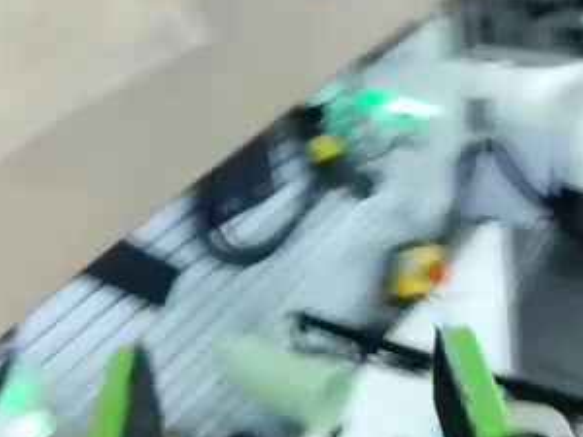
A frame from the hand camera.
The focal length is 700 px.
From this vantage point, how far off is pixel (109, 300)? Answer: About 752 millimetres
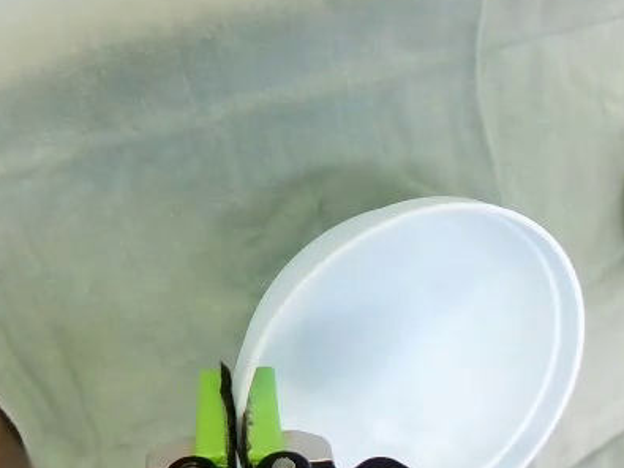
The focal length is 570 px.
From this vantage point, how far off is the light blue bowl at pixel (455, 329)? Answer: About 182 millimetres
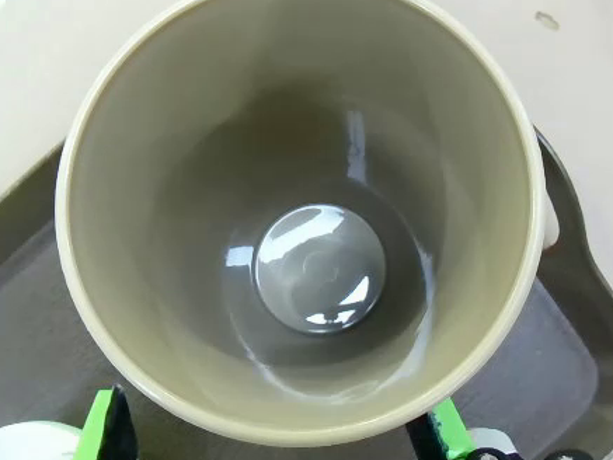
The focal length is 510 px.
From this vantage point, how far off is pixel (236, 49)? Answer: About 108 millimetres
